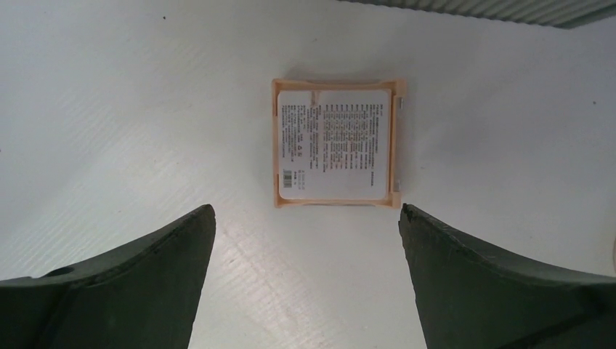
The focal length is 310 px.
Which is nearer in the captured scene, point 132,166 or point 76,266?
point 76,266

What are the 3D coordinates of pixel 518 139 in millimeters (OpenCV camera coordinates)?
(115, -20, 170)

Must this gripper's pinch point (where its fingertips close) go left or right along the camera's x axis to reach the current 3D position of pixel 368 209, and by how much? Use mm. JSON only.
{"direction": "right", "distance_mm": 36}

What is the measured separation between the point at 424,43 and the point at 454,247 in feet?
0.392

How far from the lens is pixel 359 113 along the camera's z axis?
0.166 metres

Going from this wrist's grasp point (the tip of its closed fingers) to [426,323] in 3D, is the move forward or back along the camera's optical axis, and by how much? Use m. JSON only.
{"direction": "back", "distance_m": 0.032}

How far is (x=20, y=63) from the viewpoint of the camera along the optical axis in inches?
7.35

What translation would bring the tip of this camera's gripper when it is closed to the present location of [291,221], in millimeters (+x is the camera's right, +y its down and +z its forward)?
(-9, 10, 37)

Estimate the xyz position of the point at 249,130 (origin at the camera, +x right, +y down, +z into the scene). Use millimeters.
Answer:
(-35, -26, 181)

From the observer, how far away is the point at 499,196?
0.175m

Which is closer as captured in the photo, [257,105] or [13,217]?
[257,105]

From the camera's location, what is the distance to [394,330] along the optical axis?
191 mm

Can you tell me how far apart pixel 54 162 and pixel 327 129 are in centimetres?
17.2

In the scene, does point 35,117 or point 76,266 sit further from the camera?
point 35,117

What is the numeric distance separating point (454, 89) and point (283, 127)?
3.75 inches

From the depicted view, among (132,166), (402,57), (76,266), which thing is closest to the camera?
(76,266)

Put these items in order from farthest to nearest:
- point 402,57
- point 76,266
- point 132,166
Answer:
1. point 132,166
2. point 402,57
3. point 76,266

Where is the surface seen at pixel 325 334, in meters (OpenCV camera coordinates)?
(0.010, 0.100, 0.195)

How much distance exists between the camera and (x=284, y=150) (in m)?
0.171

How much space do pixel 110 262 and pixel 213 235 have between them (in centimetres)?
6.7

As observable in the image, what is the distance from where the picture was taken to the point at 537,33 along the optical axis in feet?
0.532

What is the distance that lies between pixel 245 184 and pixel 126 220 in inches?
3.21

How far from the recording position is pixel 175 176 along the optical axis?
18.8 centimetres

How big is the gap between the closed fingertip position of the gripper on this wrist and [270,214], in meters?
0.044

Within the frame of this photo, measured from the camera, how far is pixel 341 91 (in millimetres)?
165

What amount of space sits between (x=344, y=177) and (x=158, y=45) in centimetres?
13.1

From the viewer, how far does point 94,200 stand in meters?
0.195
